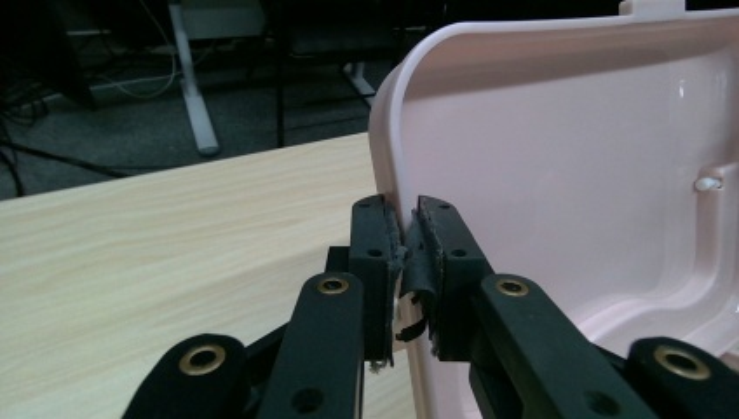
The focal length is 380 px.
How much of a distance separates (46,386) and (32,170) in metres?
1.33

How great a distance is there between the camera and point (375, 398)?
0.887 ft

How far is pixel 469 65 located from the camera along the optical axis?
13.9 cm

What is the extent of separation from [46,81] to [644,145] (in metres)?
1.74

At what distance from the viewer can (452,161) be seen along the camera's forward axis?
14.3 centimetres

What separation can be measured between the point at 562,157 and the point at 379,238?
0.422 feet

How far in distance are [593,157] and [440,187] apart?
9.4cm

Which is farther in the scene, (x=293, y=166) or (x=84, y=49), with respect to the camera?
(x=84, y=49)

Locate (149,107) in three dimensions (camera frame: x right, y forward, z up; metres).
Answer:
(-0.888, 1.515, 0.411)

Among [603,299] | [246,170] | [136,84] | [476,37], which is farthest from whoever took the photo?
[136,84]

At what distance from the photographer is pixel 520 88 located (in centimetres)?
16.1

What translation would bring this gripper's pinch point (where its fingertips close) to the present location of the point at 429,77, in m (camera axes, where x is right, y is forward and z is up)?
(0.011, 0.018, 0.053)

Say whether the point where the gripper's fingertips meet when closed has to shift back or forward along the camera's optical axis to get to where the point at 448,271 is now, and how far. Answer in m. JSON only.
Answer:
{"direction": "back", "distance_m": 0.038}

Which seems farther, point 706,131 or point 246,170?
point 246,170

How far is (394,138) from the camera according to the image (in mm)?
101

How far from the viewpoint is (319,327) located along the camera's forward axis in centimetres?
5.9

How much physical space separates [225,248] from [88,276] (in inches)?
4.23

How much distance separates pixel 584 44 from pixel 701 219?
0.427ft

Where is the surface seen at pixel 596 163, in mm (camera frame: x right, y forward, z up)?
(111, 184, 23)

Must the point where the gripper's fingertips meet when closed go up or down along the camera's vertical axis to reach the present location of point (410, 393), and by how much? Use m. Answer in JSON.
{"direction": "down", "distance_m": 0.127}

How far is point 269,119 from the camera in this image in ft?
5.17

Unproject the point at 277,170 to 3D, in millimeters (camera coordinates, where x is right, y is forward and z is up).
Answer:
(-102, 425, 44)

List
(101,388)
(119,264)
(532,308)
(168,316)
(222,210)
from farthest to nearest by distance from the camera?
(222,210), (119,264), (168,316), (101,388), (532,308)

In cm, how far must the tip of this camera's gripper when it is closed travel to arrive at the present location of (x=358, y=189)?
31.0

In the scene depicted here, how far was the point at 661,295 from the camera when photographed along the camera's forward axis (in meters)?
0.21

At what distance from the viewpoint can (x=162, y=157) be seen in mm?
1332

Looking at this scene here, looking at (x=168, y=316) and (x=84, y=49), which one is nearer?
(x=168, y=316)
